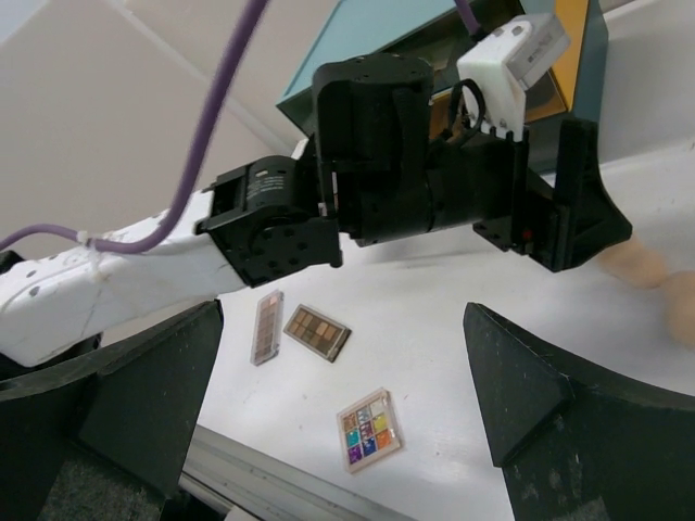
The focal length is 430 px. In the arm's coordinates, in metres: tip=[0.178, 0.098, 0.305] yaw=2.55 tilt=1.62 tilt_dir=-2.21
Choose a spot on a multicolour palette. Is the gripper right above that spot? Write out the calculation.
Multicolour palette: pixel (370, 436)
Spot straight below the gripper: (600, 497)
Error right in the picture ≈ -0.205 m
Error up in the picture ≈ 0.092 m
Picture right, in the arm's axes = (cos(yaw), sin(yaw)) = (cos(2.55), sin(2.55)) = (-0.830, 0.558)
Picture up, in the arm's axes = (-sin(yaw), cos(yaw)) = (-0.558, -0.830)
Move = error right · picture right + error up · picture up = -0.205 · (-0.830, 0.558) + 0.092 · (-0.558, -0.830) = (0.119, -0.191) m
Target = tip + move = (0.178, 0.098) + (0.119, -0.191) = (0.297, -0.093) m
Length of the move = √(0.119² + (-0.191)²) = 0.225 m
Lined up (within 0.02 m)? 0.225 ≥ 0.02, so no
